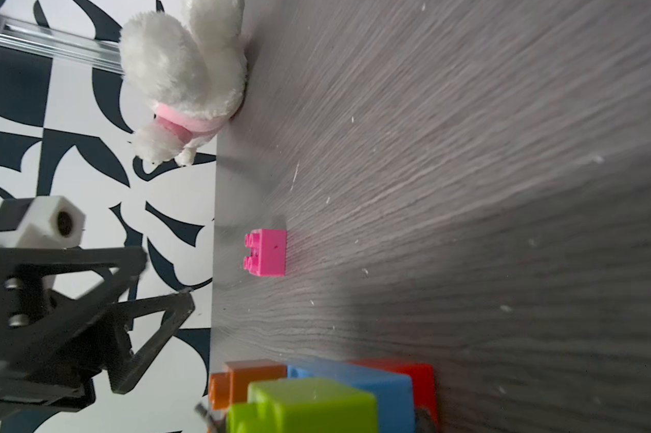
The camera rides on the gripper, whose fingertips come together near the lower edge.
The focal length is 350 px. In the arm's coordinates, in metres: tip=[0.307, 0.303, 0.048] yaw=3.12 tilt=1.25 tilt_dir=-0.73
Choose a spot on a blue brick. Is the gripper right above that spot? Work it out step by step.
Blue brick: at (395, 398)
Spot straight below the gripper: (435, 412)
Error right in the picture ≈ 0.017 m (measured parallel to the ground, though from here the point appears left of the landing spot)
Error up in the picture ≈ 0.009 m
Picture right, in the arm's axes = (cos(yaw), sin(yaw)) = (cos(3.12), sin(3.12)) = (-1.000, 0.022)
Picture up, in the arm's axes = (-sin(yaw), cos(yaw)) = (-0.022, -1.000)
Move = error right · picture right + error up · picture up = 0.017 · (-1.000, 0.022) + 0.009 · (-0.022, -1.000) = (-0.017, -0.009) m
New position = tip + move = (0.307, 0.303) + (-0.017, -0.009) = (0.290, 0.294) m
Length of the move = √((-0.017)² + (-0.009)²) = 0.019 m
Lined up (within 0.02 m)? 0.019 < 0.02, so yes
